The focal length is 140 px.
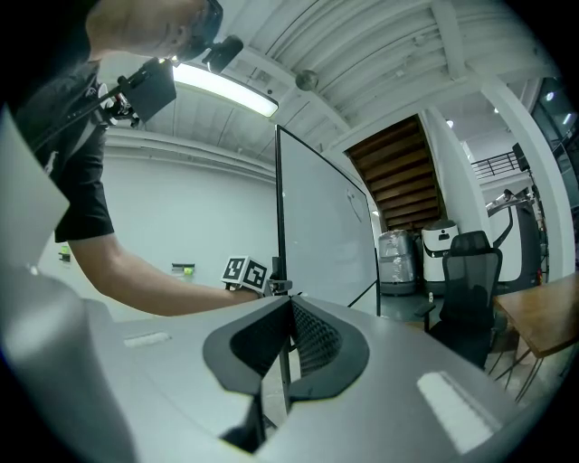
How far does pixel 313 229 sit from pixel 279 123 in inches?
72.22

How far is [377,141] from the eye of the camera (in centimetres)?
163.9

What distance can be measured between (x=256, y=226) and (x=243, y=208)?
37.8 cm

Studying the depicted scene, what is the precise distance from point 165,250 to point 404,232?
11.423 feet

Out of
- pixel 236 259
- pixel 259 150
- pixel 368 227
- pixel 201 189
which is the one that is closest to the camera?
pixel 236 259

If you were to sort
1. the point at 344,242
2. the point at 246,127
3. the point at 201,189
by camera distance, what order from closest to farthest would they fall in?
the point at 344,242, the point at 246,127, the point at 201,189

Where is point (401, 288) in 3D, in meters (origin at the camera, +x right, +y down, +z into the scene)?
(1.708, 0.908, 1.680)

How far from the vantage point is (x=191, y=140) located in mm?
1379

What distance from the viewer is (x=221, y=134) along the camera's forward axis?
1.645 m

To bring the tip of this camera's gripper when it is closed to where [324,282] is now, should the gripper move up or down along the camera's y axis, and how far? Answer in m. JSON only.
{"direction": "down", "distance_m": 0.164}

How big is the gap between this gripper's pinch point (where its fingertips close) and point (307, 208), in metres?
0.473

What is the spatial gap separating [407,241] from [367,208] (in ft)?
4.109

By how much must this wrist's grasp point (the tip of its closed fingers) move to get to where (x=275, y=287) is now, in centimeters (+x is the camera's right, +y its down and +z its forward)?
(-3.2, 9.2, 22.6)

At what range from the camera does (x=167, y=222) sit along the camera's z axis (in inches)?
57.96

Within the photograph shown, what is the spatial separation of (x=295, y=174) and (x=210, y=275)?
1806 mm

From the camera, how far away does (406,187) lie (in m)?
2.008

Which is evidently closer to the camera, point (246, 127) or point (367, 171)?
point (246, 127)

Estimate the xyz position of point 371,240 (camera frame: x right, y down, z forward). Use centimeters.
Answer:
(73.1, 9.7, 113.3)

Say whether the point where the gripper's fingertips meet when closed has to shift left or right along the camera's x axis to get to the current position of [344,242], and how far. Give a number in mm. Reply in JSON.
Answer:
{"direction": "right", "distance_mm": 306}

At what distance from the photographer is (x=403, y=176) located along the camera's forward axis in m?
1.888

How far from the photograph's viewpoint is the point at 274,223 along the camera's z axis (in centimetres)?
257.5

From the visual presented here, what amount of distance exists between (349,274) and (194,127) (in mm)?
2493

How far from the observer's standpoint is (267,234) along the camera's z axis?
2412 mm

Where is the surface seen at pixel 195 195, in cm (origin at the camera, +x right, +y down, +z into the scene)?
(-142.2, -51.9, 178.5)

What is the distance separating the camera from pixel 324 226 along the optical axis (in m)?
0.615

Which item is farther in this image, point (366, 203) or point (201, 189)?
point (201, 189)

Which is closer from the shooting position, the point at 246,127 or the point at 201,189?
the point at 246,127
